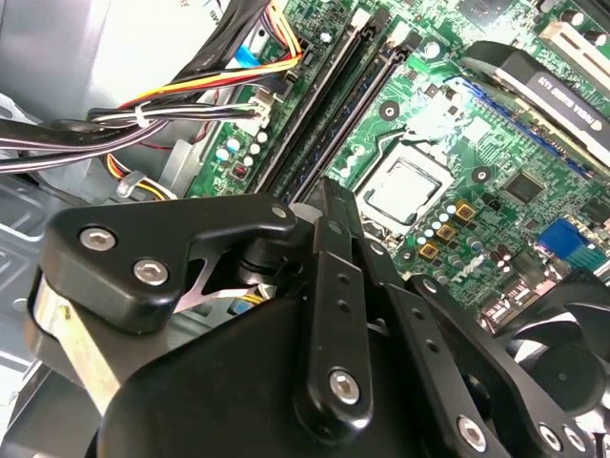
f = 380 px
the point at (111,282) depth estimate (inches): 3
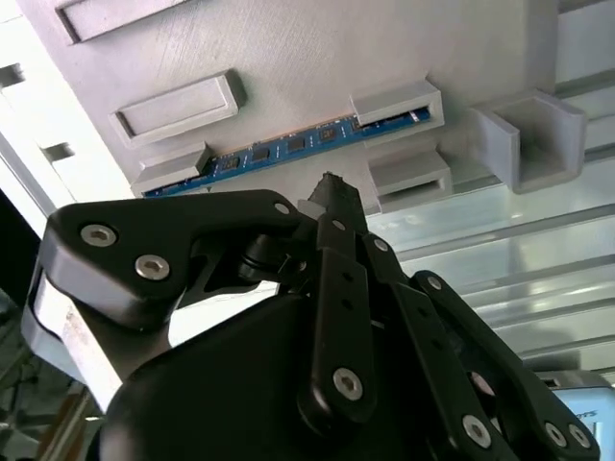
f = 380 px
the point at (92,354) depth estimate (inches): 3
